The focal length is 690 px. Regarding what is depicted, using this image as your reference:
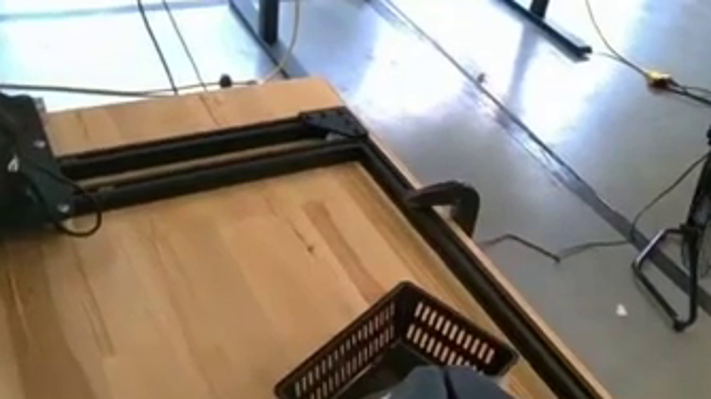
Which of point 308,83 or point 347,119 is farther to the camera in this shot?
point 308,83

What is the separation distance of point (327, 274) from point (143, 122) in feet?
0.962

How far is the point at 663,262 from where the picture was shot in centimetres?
203.3

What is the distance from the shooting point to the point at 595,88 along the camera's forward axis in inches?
114.82

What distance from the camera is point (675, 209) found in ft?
7.446

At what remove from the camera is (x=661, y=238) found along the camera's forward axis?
207.0cm

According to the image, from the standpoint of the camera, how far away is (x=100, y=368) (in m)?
0.517

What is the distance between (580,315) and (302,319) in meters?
1.422

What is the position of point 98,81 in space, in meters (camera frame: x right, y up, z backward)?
(-0.873, 0.395, -2.436)

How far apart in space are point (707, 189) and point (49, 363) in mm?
1708

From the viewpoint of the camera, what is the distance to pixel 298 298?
0.599 m

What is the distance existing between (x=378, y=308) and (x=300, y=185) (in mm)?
225

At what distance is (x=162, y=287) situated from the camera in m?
0.590

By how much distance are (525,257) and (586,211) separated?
35.7cm

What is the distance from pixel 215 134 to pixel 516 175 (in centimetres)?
172.1

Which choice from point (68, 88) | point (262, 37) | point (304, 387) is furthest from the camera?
point (262, 37)

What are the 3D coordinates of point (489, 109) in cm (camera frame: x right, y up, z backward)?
(51.5, 33.9, -266.1)

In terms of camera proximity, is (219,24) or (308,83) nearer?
(308,83)

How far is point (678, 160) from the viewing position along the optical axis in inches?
99.31

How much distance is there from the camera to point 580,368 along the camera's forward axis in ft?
1.804

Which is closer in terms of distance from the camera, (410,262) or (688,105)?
(410,262)

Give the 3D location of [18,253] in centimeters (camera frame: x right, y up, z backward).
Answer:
(-29.0, -4.8, -60.2)

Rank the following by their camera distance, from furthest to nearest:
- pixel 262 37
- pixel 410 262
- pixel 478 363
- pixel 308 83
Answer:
pixel 262 37
pixel 308 83
pixel 410 262
pixel 478 363
